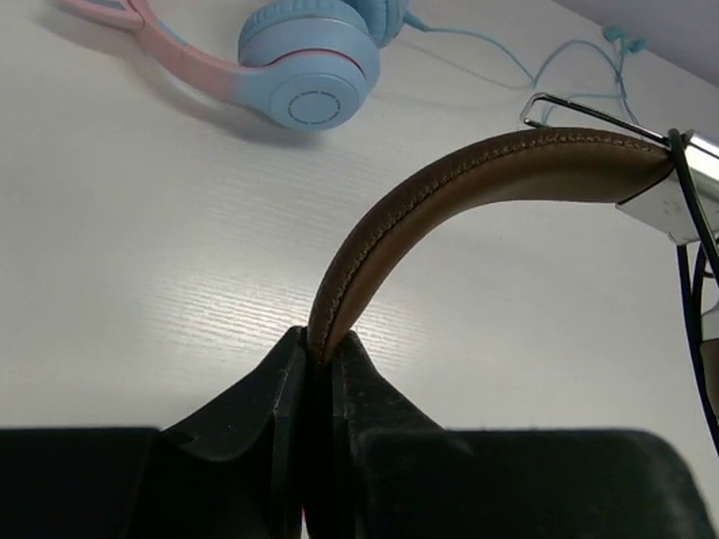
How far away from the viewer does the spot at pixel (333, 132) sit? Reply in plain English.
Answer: 384mm.
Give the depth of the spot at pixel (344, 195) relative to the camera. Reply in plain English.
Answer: I'd say 372mm.
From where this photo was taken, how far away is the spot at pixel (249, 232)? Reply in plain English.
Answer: That's 332mm.
